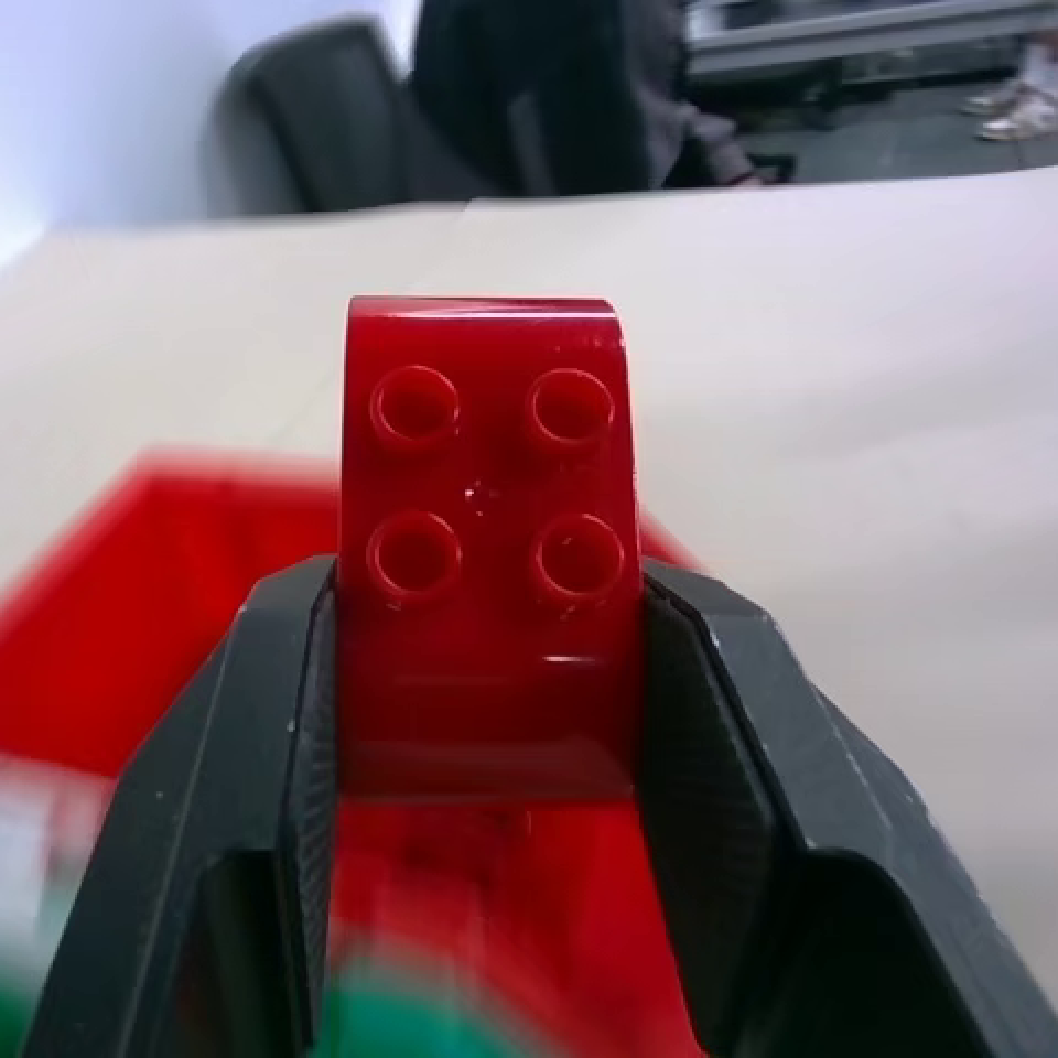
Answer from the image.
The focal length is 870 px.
How much distance separates the camera from the red studded block at (488, 552) in millimetres? 88 mm
Roughly how long would you say the red studded block at (488, 552) is in millimetres? 53 mm
Would the red studded block at (488, 552) make it through a 10 mm-wide passage? Write 1 for yes and 0 for no. 0
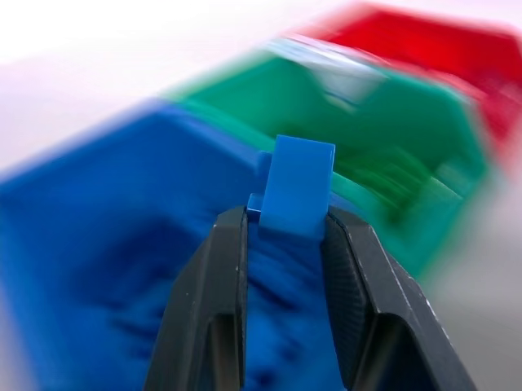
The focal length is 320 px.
How much distance separates the camera from the small blue block at (297, 186) in millimetres? 90 mm
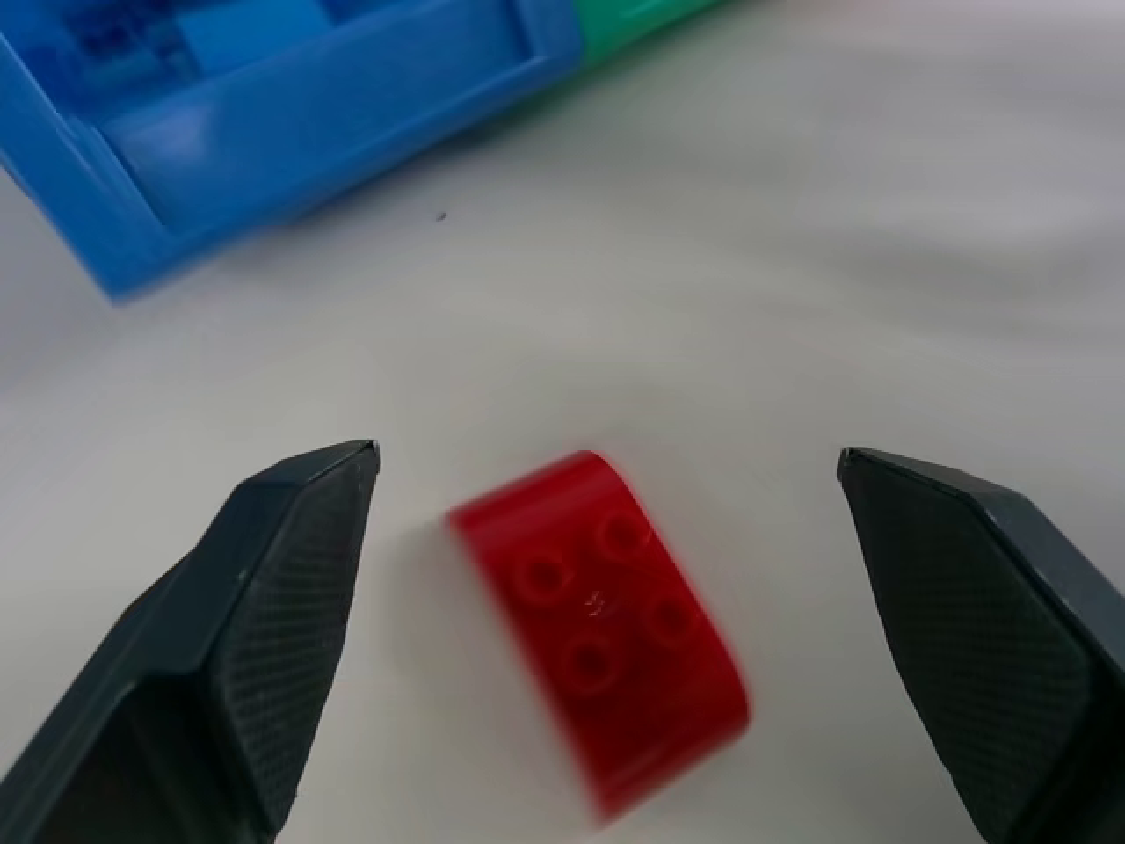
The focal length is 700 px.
How much distance separates the camera from the studded block at (607, 623) in millimetres? 112 mm
